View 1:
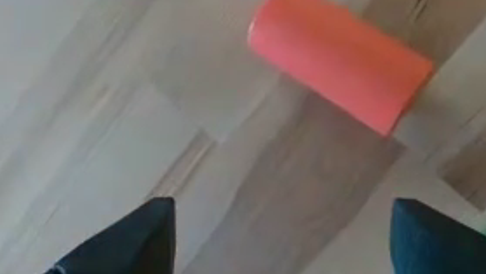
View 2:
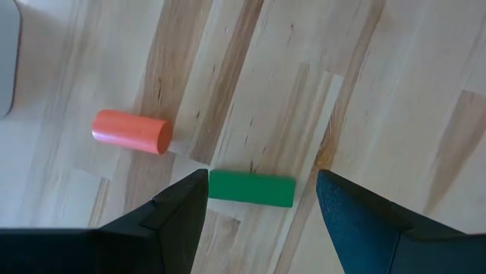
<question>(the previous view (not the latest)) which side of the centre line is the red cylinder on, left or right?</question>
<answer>Right</answer>
